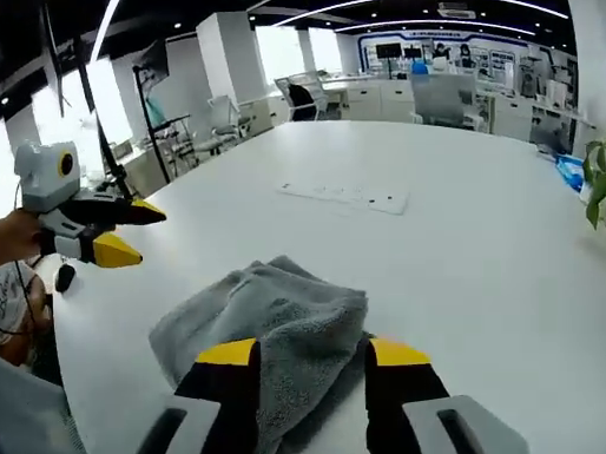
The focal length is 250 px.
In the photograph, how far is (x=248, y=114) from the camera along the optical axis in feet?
12.426

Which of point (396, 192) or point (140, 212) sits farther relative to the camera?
point (396, 192)

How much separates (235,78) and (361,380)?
15.315ft

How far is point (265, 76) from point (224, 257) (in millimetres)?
5489

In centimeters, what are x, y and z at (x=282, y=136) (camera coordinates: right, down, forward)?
(-8.2, -36.2, 94.5)

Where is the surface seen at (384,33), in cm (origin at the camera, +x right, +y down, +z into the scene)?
(226.5, -544.5, 513.5)

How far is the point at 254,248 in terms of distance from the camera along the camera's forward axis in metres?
0.382

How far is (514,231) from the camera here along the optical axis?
285 millimetres

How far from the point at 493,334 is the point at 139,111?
208.16 inches

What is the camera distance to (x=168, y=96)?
370.3cm

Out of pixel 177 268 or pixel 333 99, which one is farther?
pixel 333 99

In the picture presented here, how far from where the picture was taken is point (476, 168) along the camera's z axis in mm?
465

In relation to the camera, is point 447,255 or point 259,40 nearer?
point 447,255

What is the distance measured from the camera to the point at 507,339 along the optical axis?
171mm

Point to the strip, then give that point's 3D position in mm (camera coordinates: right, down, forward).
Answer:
(344,197), at (78, -55, 457)

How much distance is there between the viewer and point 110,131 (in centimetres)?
328.0

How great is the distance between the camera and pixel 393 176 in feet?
1.624

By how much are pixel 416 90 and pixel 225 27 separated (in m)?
3.622
